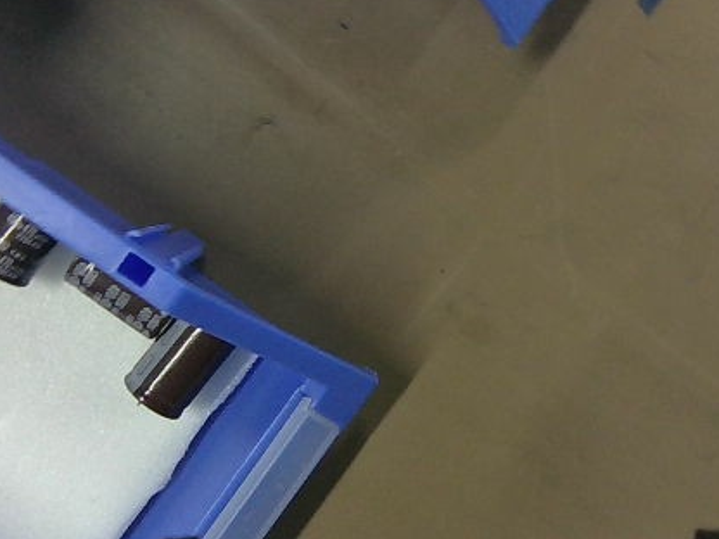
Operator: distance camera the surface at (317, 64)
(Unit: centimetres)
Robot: 38.9 cm
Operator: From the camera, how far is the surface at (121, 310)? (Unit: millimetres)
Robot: 373 mm
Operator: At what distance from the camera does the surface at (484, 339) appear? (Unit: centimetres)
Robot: 41.2 cm
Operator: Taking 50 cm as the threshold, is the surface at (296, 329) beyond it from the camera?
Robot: No
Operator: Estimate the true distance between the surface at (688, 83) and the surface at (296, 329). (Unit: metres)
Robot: 0.234 m
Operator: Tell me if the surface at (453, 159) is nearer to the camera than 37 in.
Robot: Yes
